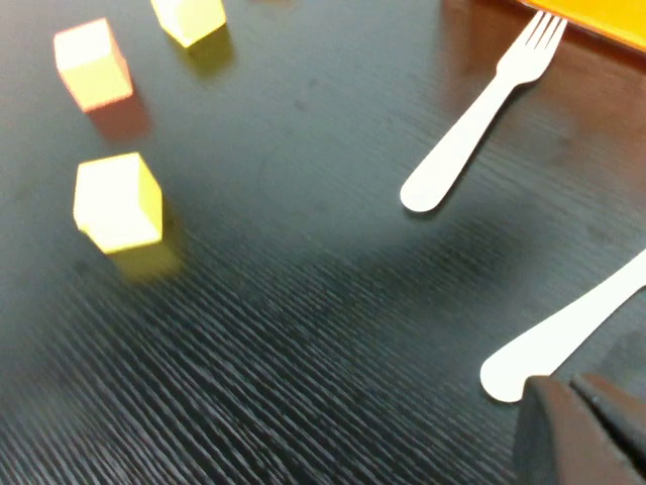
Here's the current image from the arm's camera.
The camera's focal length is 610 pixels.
The true width of the orange cube @ 91,63 is 4.4 cm.
The segment joining the yellow cube @ 189,20 and the orange cube @ 91,63 has a length of 7.8 cm.
In camera coordinates, the orange cube @ 91,63 has a depth of 39.5 cm.
The distance from the camera to the yellow cube @ 189,20 is 43.2 cm.
